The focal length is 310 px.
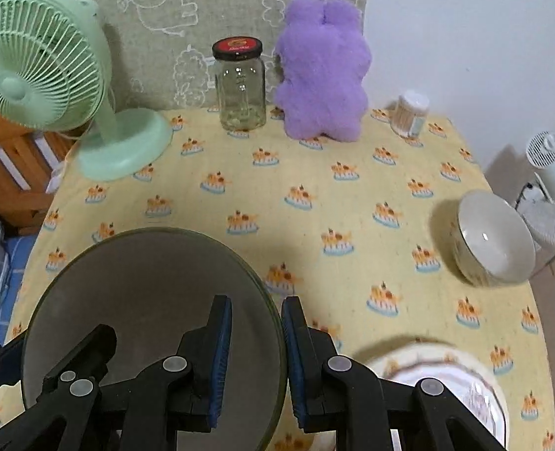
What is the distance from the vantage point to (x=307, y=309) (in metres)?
0.308

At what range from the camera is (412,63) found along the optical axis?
45.5 centimetres

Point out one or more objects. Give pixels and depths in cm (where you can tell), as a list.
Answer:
- patterned plate [469,380]: 21.4 cm
- glass jar [238,87]
- counter [305,196]: 39.4 cm
- small white bowl [493,241]: 32.5 cm
- purple plush toy [323,73]: 38.1 cm
- mint green fan [49,82]: 22.6 cm

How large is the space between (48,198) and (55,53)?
613 mm

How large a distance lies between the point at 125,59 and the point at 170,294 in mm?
477

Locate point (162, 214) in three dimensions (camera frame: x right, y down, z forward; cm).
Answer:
(-14.8, -1.4, 37.3)

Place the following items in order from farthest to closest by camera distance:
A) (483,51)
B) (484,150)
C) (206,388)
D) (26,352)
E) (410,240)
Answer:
(484,150) → (483,51) → (410,240) → (26,352) → (206,388)

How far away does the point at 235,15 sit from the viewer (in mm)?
388

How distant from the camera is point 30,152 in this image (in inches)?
20.30

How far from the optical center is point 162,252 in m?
0.135

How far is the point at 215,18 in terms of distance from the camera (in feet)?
1.272

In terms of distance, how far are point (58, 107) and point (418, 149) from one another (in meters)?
0.525

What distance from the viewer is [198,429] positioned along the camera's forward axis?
0.063 meters

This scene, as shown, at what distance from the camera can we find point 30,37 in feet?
0.579

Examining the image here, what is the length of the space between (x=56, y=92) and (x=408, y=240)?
0.448 m

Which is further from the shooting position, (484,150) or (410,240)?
(484,150)

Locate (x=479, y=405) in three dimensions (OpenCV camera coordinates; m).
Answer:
(0.194, 0.166, 0.202)

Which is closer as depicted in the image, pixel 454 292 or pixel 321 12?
pixel 454 292
